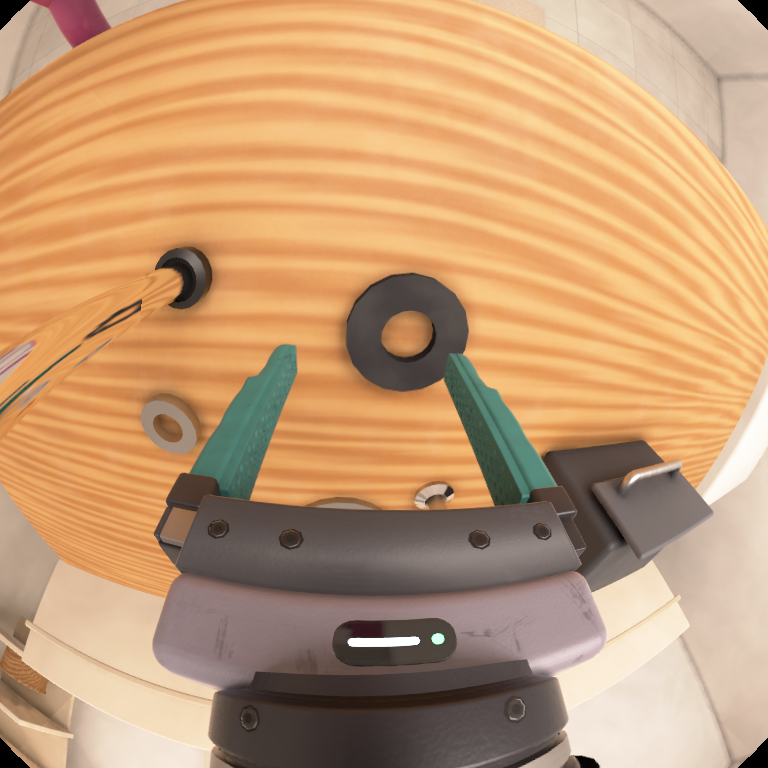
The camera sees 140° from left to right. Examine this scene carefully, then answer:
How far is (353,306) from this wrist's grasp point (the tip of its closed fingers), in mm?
62

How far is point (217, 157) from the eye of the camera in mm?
149

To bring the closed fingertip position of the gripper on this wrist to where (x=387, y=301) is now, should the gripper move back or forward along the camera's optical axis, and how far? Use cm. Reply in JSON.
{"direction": "forward", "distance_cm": 3.8}

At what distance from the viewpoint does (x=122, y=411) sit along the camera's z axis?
0.759 feet

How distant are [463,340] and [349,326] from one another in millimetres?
84

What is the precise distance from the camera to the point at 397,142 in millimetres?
161

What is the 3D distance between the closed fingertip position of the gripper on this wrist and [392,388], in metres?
0.075

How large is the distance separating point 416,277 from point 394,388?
0.086 m

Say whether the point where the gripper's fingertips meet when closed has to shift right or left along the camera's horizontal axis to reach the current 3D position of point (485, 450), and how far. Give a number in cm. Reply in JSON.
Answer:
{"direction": "right", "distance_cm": 4.4}

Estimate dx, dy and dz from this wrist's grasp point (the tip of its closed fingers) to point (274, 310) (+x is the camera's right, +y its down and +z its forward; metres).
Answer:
(-0.071, -0.040, 0.042)

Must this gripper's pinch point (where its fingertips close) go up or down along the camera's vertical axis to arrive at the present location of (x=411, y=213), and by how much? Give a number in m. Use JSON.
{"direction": "up", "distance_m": 0.101}

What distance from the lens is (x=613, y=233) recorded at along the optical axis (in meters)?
0.200

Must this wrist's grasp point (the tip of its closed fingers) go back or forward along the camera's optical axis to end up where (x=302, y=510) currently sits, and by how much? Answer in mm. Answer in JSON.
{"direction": "back", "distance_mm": 108}

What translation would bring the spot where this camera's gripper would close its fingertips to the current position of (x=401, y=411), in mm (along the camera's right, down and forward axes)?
(21, 35, 97)

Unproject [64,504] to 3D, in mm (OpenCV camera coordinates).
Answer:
(-521, 196, 294)

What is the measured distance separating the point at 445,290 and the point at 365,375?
0.084 metres

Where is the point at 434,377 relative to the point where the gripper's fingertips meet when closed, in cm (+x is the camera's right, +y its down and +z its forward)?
(4.5, 0.7, 7.2)

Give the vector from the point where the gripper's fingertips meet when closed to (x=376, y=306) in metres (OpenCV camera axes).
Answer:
(0.001, -0.041, 0.039)

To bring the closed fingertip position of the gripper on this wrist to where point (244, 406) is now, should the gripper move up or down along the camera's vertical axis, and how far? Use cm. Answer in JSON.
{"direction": "down", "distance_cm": 2.0}

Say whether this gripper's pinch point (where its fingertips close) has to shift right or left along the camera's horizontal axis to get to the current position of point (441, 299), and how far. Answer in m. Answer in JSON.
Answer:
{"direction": "right", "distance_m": 0.046}
